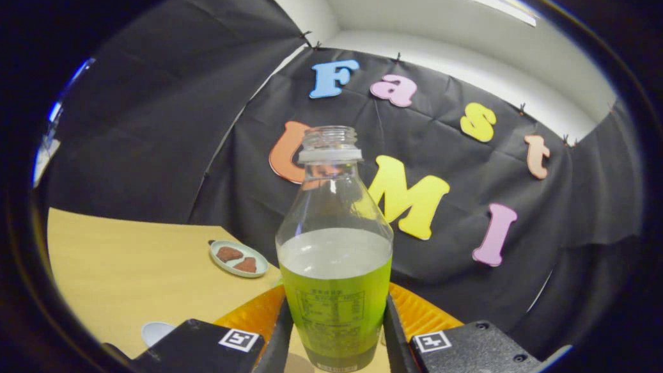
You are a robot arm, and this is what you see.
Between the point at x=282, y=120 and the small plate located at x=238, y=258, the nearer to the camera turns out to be the small plate located at x=238, y=258.
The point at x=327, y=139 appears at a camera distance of 104mm.
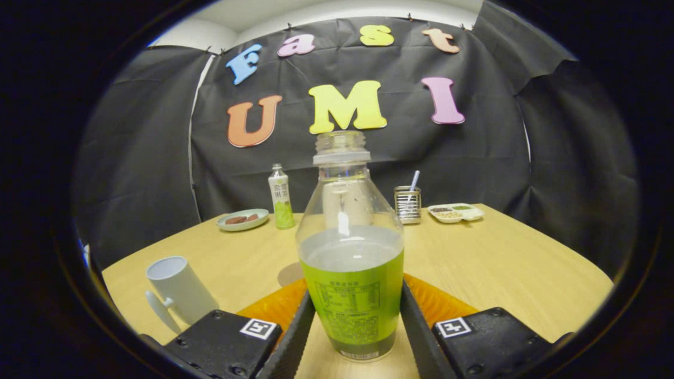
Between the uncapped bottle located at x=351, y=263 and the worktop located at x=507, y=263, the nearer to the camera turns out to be the uncapped bottle.
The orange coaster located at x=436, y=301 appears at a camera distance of 85mm.
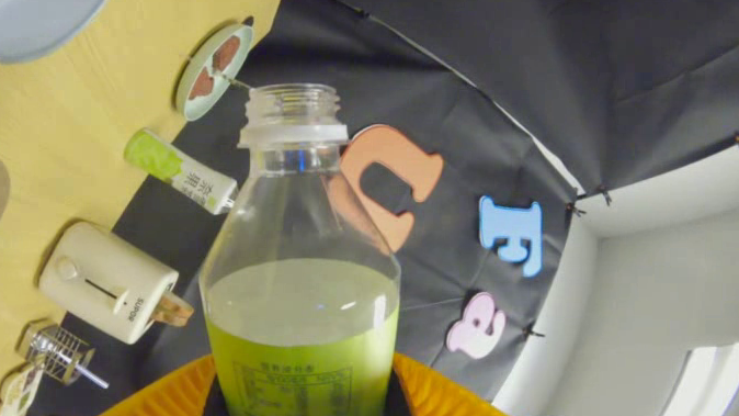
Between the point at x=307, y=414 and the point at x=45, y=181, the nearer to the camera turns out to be the point at x=307, y=414.
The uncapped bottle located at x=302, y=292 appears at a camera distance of 92mm.
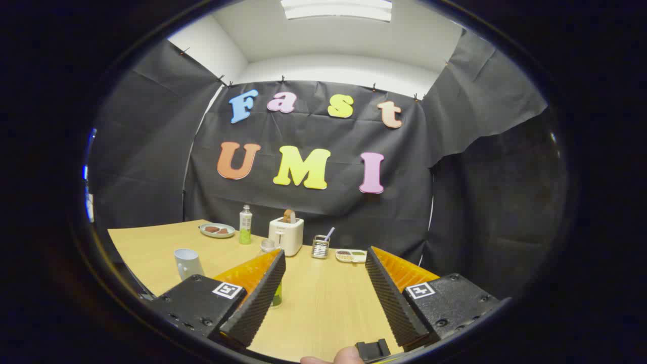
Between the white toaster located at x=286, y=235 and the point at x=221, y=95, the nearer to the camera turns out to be the white toaster located at x=286, y=235.
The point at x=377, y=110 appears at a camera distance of 1075mm.
